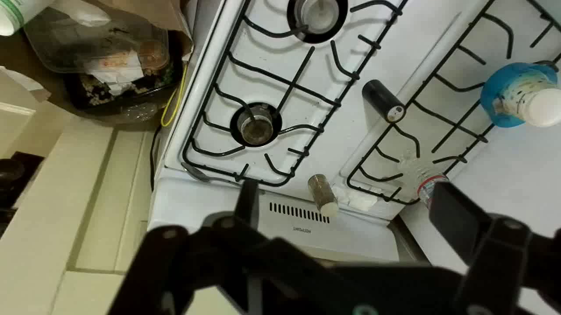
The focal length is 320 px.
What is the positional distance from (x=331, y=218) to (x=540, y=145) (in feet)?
1.387

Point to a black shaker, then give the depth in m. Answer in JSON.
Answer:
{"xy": [381, 98], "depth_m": 0.552}

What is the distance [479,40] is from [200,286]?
65.3 cm

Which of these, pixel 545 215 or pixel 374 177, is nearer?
pixel 545 215

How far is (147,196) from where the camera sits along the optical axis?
2.124ft

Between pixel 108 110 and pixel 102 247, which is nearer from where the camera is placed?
pixel 102 247

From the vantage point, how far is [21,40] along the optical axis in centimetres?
53.6

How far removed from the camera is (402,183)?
2.475 ft

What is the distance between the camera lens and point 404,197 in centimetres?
78.5

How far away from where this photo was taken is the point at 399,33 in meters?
0.560

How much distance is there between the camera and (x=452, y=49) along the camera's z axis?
580mm

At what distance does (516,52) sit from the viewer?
1.947ft

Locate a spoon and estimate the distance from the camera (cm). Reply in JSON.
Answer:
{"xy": [196, 172], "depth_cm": 61.0}

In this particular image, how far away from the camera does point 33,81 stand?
54.1cm

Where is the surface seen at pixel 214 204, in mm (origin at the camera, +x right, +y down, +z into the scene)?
(-132, 90, 623)

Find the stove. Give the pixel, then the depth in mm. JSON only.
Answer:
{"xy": [333, 149], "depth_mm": 659}

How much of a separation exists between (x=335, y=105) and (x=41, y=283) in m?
0.544

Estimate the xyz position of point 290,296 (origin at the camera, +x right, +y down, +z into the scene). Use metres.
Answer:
(0.002, 0.035, 0.080)
